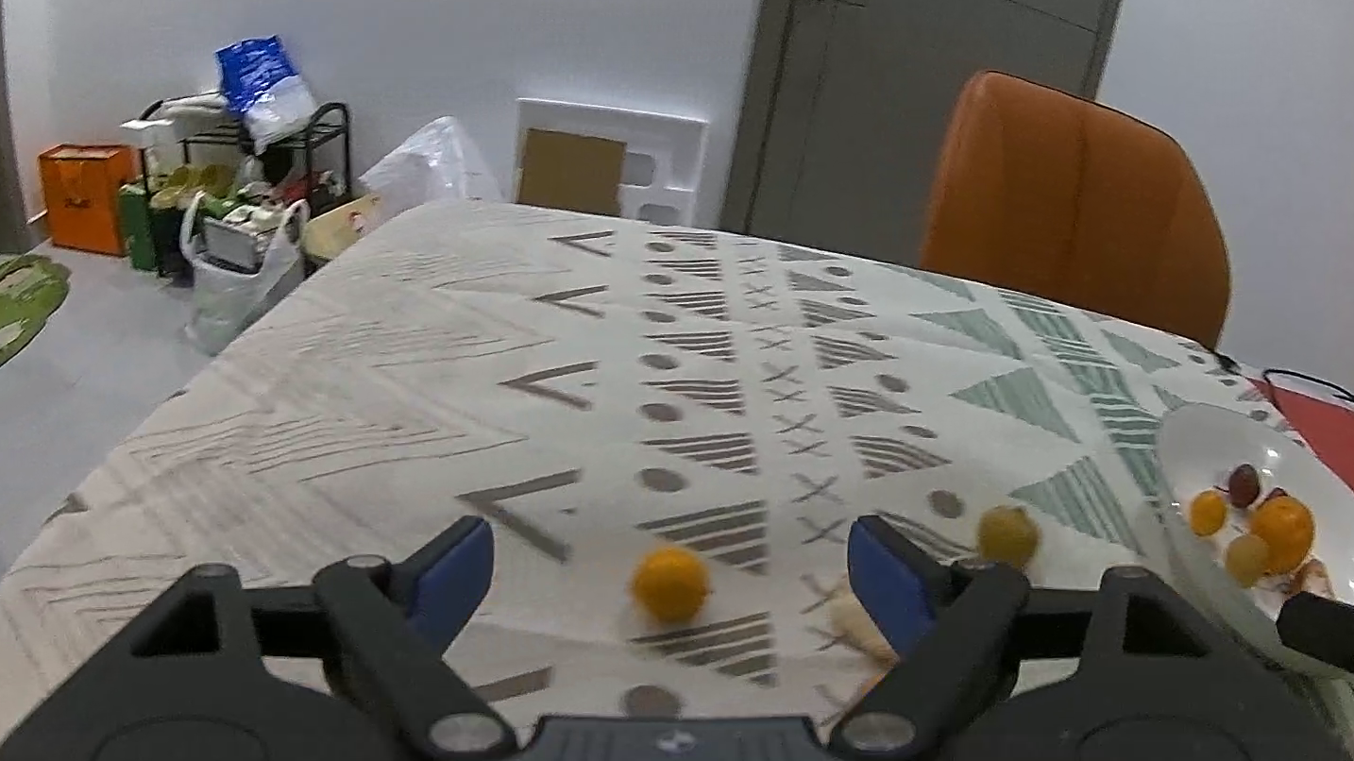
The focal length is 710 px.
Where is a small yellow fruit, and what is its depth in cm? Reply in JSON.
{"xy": [668, 584], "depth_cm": 20.9}
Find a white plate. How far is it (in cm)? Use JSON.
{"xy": [1202, 439], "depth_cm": 31.1}
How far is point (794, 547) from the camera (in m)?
0.248
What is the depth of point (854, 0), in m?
1.392
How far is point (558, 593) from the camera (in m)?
0.218
